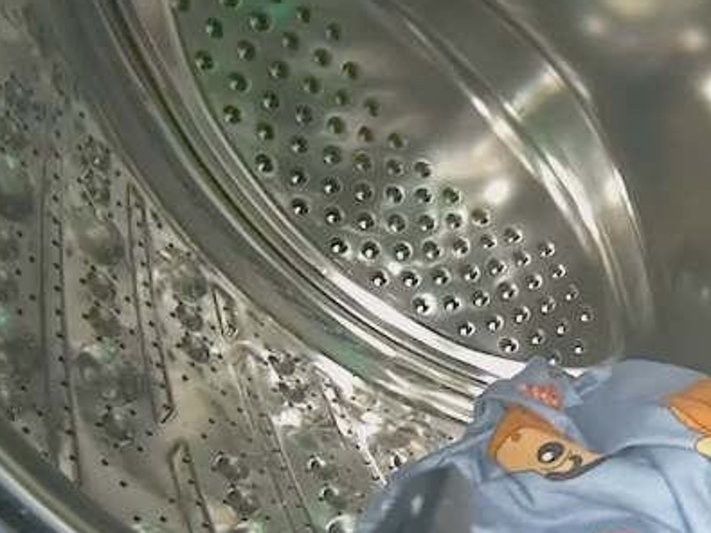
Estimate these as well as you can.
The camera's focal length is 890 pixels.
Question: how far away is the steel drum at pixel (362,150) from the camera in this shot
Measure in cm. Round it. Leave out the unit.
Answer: 48

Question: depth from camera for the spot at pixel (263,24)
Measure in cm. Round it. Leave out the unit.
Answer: 47

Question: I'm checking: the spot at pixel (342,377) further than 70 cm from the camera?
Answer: No.

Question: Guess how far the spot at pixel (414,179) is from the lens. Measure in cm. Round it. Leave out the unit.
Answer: 48

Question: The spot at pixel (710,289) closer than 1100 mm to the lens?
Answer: Yes.

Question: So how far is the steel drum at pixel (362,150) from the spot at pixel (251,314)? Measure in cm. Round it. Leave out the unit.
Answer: 10

